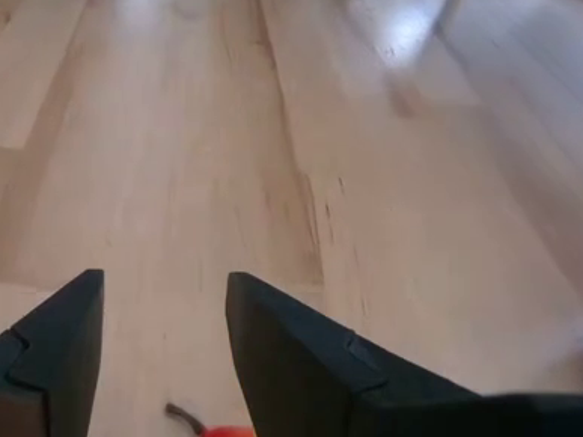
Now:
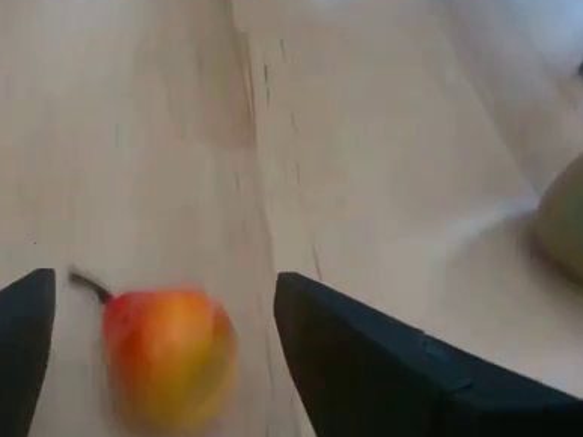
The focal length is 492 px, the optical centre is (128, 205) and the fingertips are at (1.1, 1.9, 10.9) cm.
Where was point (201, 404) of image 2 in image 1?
out of view
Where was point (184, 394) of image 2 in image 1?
out of view
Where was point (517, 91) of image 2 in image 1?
[571, 218]
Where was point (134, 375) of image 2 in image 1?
out of view
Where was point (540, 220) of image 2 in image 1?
out of view
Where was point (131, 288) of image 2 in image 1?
[224, 421]
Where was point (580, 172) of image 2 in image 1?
out of view
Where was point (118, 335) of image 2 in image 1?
out of view
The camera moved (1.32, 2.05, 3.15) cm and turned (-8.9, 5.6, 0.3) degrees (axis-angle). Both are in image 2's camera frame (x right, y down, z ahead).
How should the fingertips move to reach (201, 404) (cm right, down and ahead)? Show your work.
In image 1: out of view, so can't triangulate
Estimated depth ≈ 10.3 cm
Right of the camera = (x − centre x) × depth ÷ focal length = (201 − 128) × 10.3 ÷ 492 = 1.5 cm
Down from the camera = (y − centre y) × depth ÷ focal length = (404 − 205) × 10.3 ÷ 492 = 4.2 cm
Offset = (right, down, depth) − fingertips = (1.5, 4.2, 10.3) − (1.1, 1.9, 10.9) = (0.4, 2.3, -0.6) cm
Between the fingers? no
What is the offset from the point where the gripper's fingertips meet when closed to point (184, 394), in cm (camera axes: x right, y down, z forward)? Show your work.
In image 1: out of view, so can't triangulate
Estimated depth ≈ 10.1 cm
Right of the camera = (x − centre x) × depth ÷ focal length = (184 − 128) × 10.1 ÷ 492 = 1.1 cm
Down from the camera = (y − centre y) × depth ÷ focal length = (394 − 205) × 10.1 ÷ 492 = 3.9 cm
Offset = (right, down, depth) − fingertips = (1.1, 3.9, 10.1) − (1.1, 1.9, 10.9) = (0.0, 2.0, -0.8) cm
Between the fingers? maybe
